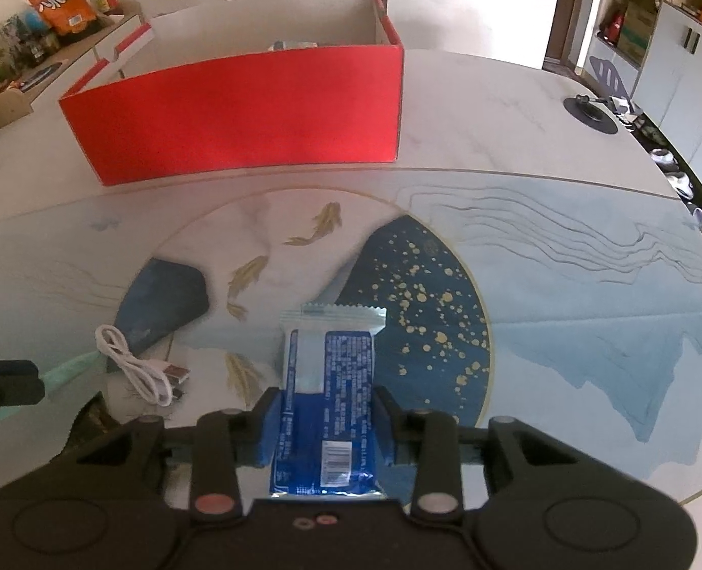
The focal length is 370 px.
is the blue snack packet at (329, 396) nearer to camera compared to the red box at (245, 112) yes
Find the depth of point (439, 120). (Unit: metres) 0.352 m
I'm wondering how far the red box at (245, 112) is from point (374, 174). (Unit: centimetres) 11.5 cm
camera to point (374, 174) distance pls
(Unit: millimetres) 301 mm
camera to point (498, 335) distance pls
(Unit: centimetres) 22.0 cm
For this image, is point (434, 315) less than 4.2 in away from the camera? no
